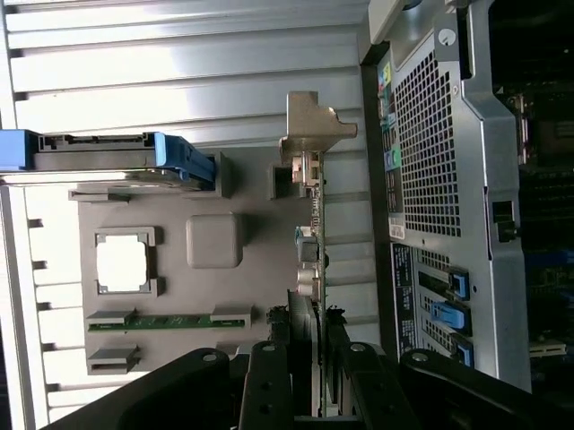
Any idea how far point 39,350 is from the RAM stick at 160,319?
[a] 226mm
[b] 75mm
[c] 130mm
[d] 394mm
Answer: c
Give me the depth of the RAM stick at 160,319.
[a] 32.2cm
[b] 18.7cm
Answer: a
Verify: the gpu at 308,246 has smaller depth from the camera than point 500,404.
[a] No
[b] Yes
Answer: a
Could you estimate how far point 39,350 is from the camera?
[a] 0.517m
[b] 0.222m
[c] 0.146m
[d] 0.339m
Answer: d
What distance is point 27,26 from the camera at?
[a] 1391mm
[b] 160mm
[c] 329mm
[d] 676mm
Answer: c
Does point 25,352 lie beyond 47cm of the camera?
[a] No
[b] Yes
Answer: a
